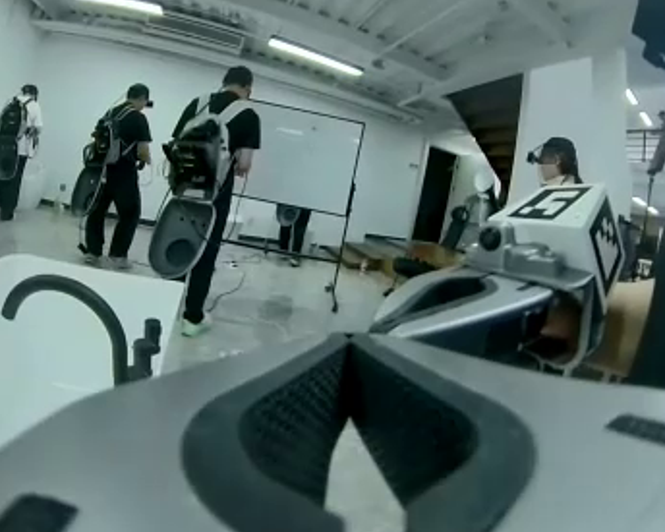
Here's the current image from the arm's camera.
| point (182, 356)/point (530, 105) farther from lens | point (530, 105) |
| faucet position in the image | (109, 318) |
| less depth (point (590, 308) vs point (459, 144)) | point (590, 308) |
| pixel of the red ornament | No red ornament visible. |
